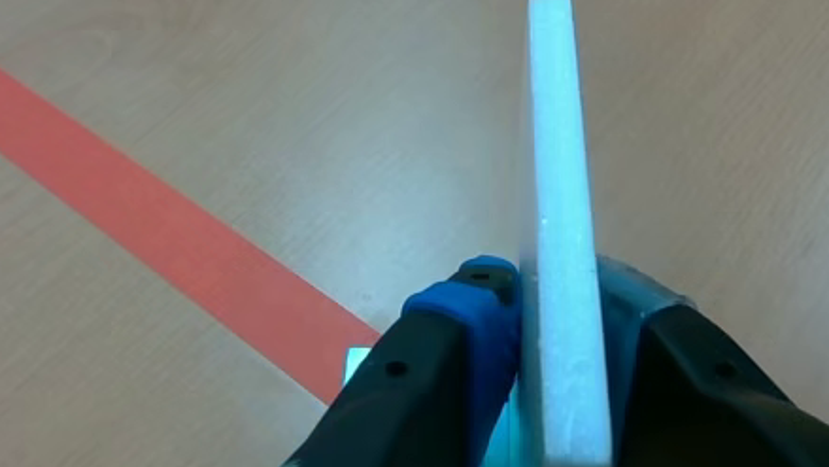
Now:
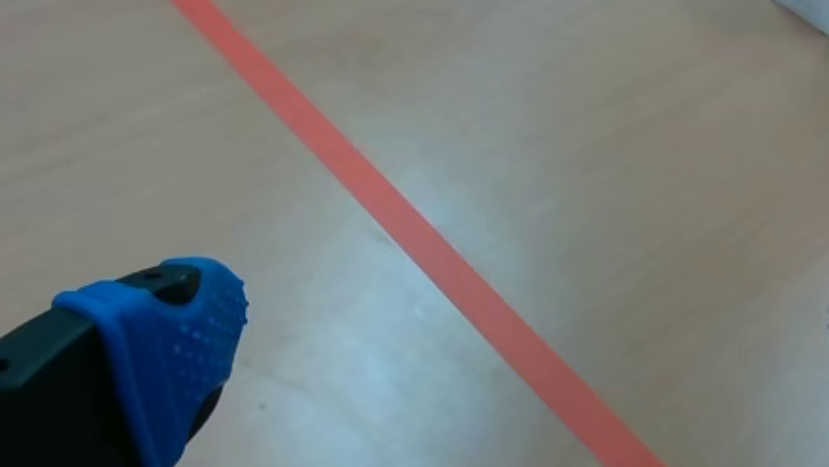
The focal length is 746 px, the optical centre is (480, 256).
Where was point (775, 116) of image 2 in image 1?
out of view
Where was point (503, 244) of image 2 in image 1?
hidden
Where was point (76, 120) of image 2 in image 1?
out of view
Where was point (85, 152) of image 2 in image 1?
out of view
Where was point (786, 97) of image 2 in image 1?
out of view
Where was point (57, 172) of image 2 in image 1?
out of view
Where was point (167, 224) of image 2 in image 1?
out of view
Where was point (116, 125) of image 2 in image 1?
out of view
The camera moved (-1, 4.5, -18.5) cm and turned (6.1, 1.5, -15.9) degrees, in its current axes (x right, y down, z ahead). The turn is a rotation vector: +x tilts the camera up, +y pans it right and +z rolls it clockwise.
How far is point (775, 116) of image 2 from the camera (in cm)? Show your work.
Match in image 1: out of view, so can't triangulate
Depth ≈ 41.6 cm
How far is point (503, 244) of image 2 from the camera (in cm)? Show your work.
Match in image 1: hidden, so can't triangulate
Depth ≈ 34.1 cm
